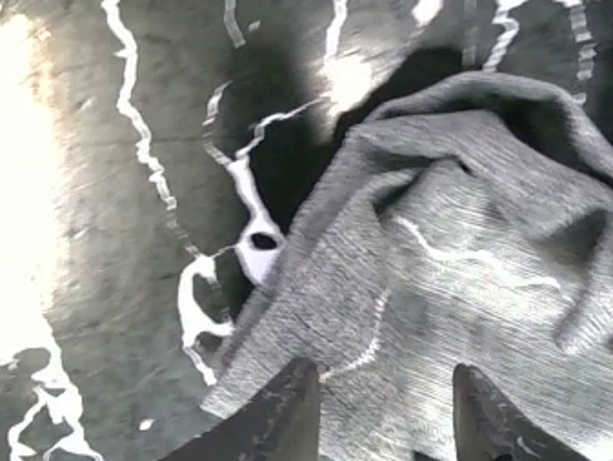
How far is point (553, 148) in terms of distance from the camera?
0.162m

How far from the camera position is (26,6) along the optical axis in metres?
0.154

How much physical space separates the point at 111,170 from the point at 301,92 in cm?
4.5

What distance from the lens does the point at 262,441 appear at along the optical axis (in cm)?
9.8

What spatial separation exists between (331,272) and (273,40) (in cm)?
5.2

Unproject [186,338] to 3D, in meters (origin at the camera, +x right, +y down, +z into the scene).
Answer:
(-0.029, 0.027, 0.179)

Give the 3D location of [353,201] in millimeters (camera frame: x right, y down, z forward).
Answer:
(11, -6, 158)

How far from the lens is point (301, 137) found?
0.551 feet

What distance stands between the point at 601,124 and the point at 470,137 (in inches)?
1.73

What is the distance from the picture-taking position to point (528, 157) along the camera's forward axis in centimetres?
15.2

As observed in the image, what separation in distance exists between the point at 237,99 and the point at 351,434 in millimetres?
82

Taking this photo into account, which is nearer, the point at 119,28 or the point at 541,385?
the point at 119,28

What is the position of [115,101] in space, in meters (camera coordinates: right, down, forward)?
(-0.040, -0.027, 0.161)

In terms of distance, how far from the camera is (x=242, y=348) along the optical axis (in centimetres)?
16.6

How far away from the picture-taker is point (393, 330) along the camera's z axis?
0.169 metres

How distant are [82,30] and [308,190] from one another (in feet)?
0.190

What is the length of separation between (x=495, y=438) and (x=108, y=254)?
105mm

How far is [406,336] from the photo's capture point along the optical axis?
175 millimetres

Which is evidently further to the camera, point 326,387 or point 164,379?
point 164,379

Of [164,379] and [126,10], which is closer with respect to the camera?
[126,10]

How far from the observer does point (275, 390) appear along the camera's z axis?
0.404 ft
